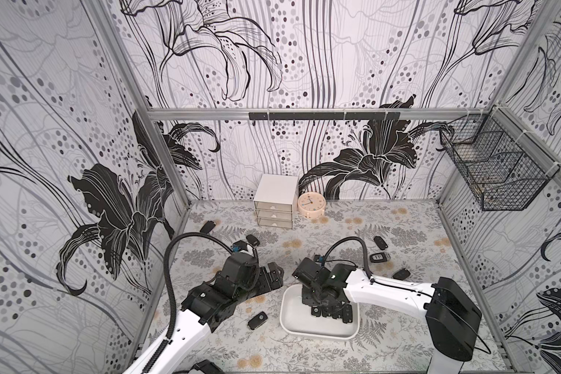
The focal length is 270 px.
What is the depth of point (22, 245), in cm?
53.8
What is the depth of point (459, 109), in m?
0.951
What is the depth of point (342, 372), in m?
0.797
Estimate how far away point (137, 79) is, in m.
0.853
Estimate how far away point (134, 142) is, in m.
0.892
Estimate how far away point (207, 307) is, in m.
0.506
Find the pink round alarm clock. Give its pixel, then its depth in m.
(311, 205), 1.187 m
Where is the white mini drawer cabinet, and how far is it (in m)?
(275, 200), 1.041 m
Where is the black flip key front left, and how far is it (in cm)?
(256, 321), 88.2 cm
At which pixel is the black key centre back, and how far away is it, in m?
(251, 238), 1.093 m
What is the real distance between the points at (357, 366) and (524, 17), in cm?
109.6
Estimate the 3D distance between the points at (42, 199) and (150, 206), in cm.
41.9
